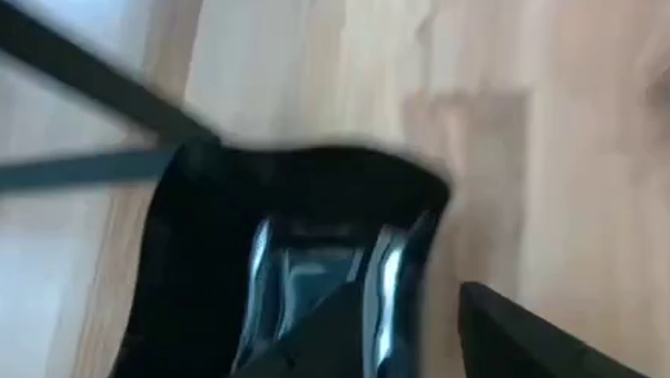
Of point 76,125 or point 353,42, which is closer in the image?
point 353,42

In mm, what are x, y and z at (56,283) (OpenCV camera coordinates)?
(-113, 38, 207)

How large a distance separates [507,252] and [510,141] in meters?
0.033

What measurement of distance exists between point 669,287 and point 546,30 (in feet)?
0.272

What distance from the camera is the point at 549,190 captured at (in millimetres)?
139

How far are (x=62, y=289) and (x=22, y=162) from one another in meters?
0.067

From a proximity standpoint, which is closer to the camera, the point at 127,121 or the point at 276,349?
the point at 276,349

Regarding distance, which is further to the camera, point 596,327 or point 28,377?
point 28,377

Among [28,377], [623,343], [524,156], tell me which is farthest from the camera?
[28,377]

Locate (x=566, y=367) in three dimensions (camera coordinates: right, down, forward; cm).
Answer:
(3.1, 2.4, 6.4)

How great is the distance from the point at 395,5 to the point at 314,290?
108mm

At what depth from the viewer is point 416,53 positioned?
0.168 meters

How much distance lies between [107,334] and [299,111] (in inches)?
4.32

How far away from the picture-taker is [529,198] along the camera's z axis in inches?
5.52

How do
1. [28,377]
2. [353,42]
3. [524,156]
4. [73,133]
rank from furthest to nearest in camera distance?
1. [73,133]
2. [28,377]
3. [353,42]
4. [524,156]

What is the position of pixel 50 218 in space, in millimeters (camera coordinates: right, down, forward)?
(-120, 13, 218)

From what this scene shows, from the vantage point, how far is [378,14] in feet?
0.585

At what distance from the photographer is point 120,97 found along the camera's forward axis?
0.143 metres

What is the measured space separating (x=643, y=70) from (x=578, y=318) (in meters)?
0.072

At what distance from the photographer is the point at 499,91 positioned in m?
0.152

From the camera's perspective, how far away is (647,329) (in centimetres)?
11.9

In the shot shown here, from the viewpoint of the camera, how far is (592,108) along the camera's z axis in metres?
0.140

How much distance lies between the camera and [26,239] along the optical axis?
0.220 m
